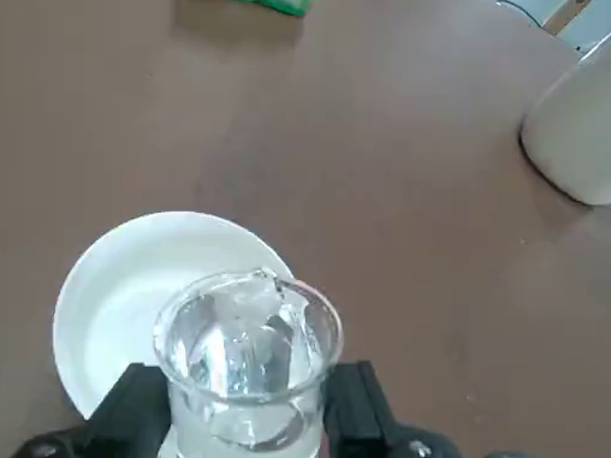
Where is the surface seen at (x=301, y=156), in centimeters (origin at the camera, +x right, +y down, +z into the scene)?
(-0.4, -5.6, 36.0)

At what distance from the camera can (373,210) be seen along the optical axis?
36.4cm

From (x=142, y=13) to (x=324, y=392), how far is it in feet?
1.147

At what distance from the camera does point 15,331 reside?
0.222 metres

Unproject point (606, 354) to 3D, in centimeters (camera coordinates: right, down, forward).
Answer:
(24.7, 10.3, 39.2)

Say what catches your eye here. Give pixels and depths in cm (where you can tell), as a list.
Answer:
- measuring cup (248, 354)
- white bowl (128, 311): 24.4 cm

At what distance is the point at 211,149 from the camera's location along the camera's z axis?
329mm

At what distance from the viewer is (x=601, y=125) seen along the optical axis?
0.423 m

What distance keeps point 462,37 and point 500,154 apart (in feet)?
0.596

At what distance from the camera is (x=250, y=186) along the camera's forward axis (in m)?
0.327

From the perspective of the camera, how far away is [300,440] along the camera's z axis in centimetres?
13.1

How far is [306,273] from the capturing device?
31.0cm

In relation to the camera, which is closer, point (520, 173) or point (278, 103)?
point (278, 103)

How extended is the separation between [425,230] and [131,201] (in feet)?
0.735

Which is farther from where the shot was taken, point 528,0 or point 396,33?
point 528,0

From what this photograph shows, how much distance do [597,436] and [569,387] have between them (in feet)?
0.117

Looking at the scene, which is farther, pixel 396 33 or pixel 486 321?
pixel 396 33

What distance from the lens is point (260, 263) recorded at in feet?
0.817
